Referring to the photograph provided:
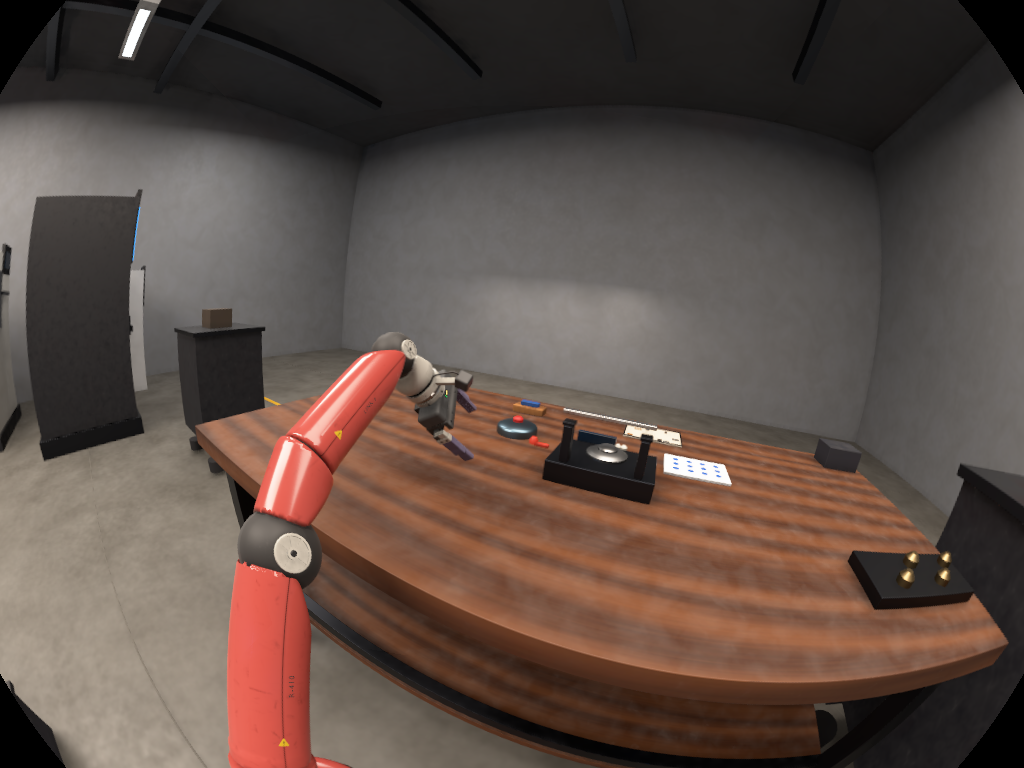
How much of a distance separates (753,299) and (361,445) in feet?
17.63

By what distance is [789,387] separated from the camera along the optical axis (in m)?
4.17

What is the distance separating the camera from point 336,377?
189.36 inches

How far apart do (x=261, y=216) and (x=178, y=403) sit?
4063 mm

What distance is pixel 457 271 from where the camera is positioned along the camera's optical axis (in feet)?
19.99

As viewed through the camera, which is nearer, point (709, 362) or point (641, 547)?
point (641, 547)

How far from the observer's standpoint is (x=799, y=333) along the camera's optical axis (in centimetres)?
399.3

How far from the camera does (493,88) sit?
4.37 metres

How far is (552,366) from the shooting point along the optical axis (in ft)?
18.61

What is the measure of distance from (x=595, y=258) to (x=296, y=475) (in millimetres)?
5406

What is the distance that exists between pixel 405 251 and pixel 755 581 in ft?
23.66

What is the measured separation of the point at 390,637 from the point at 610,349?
5003 millimetres

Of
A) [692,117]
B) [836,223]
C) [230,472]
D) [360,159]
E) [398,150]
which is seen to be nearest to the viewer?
[230,472]

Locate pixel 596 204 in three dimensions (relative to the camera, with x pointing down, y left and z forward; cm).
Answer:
(-279.6, -131.6, 493.6)

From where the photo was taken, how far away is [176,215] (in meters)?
3.39

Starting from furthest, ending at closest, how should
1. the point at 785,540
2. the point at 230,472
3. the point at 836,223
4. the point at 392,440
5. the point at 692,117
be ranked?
the point at 692,117 → the point at 836,223 → the point at 392,440 → the point at 230,472 → the point at 785,540

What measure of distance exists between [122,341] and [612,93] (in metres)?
6.92

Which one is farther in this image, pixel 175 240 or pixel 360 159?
pixel 360 159

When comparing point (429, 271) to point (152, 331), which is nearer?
point (152, 331)

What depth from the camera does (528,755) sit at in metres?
0.62

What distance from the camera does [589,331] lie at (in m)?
5.34

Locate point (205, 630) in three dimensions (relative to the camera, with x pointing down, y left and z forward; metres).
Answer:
(0.935, 1.163, 0.742)

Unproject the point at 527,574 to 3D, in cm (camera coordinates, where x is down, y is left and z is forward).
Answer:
(24.8, -2.0, 41.7)
